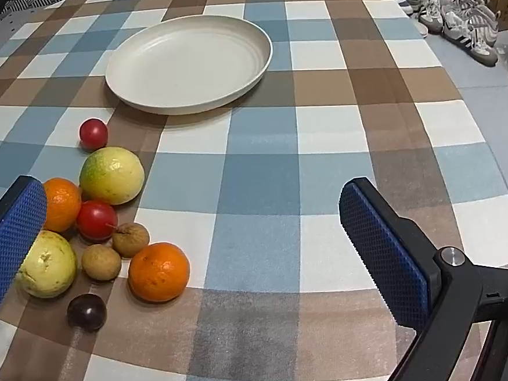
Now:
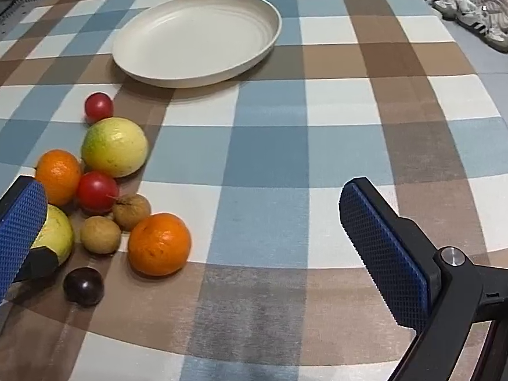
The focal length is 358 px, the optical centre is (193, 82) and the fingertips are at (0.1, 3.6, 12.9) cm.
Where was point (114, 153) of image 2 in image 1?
[112, 182]
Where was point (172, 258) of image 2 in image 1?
[173, 286]
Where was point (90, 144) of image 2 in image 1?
[89, 173]
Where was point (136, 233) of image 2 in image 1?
[137, 262]
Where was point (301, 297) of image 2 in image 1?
[294, 319]
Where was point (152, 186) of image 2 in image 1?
[149, 212]
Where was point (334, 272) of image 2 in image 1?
[325, 296]
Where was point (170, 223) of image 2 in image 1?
[170, 253]
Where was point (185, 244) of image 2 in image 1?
[184, 272]
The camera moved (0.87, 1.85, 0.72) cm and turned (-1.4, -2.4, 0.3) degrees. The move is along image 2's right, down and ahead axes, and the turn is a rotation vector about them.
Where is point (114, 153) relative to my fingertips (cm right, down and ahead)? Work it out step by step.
Same point in image 1: (112, 182)
Lens distortion: too large to triangulate
Estimated depth ≈ 25.9 cm
Right of the camera ≈ -5.9 cm
Down from the camera ≈ 5.2 cm
From the fingertips = (right, down, depth) - fingertips = (-5.9, 5.2, 25.9) - (0.1, 3.6, 12.9) = (-6.0, 1.6, 13.0) cm
Between the fingers? no
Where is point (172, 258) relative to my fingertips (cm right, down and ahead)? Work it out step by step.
Same point in image 1: (173, 286)
Lens distortion: large, but it has little effect on this depth
Corrected for the turn = (173, 286) rotated by (1.4, 2.4, -0.3) degrees = (189, 274)
Disparity in x = 189 - 172 = 17 px
Pixels from centre = 189 - 193 = -4 px
Depth = (focal length × move right - pixels from centre × move ahead) / disparity = (358 × 0.87 - (-4) × 0.72) / 17 = (311.46 - (-2.88)) / 17 = 314.34 / 17 = 18.5 cm
Right of the camera ≈ -1.2 cm
Down from the camera ≈ 10.0 cm
From the fingertips = (right, down, depth) - fingertips = (-1.2, 10.0, 18.5) - (0.1, 3.6, 12.9) = (-1.3, 6.4, 5.6) cm
Between the fingers? no
